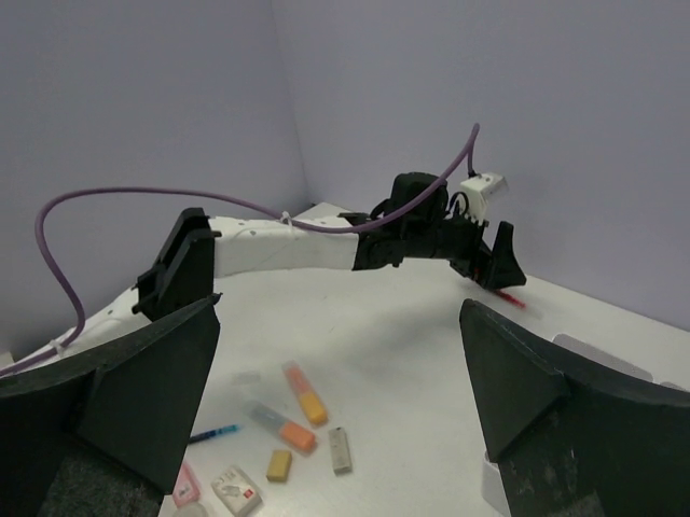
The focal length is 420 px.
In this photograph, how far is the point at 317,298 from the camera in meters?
0.765

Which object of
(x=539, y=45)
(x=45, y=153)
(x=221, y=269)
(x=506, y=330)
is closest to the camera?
(x=506, y=330)

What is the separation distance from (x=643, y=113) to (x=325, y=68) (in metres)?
0.581

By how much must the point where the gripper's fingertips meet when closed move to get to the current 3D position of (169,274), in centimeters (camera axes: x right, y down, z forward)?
(-19.2, 0.1, 30.2)

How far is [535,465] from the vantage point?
0.289 ft

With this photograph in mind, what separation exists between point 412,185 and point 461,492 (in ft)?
1.181

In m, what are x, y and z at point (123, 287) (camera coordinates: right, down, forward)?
(-0.462, 0.063, 0.841)

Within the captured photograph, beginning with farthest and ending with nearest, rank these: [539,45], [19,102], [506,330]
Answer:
[19,102] → [539,45] → [506,330]

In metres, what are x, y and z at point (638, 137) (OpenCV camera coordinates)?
(0.360, -0.150, 0.530)

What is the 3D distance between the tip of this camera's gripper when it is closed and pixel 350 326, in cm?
55.3

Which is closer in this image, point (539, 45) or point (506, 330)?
point (506, 330)

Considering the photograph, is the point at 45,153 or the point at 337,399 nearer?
the point at 337,399

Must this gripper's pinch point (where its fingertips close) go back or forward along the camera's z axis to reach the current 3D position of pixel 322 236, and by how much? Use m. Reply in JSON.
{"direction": "forward", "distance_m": 0.364}

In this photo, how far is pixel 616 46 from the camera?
1.643 ft

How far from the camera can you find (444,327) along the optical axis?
26.18 inches

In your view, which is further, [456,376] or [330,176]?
[330,176]

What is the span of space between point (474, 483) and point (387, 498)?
0.097 m

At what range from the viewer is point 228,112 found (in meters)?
0.886

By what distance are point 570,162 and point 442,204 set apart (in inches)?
8.33

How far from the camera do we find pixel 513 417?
99 mm

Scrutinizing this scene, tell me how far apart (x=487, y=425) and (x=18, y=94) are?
80.8 centimetres

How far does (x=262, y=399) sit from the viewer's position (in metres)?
0.592

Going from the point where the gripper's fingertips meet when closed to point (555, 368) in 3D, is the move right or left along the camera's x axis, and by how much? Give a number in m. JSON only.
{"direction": "right", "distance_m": 0.047}

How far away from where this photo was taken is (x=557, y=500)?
0.261ft

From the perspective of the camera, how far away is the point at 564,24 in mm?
528

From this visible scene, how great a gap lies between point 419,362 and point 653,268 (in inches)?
14.09

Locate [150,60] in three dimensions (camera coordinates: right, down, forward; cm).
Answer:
(-36.6, -34.9, 75.1)
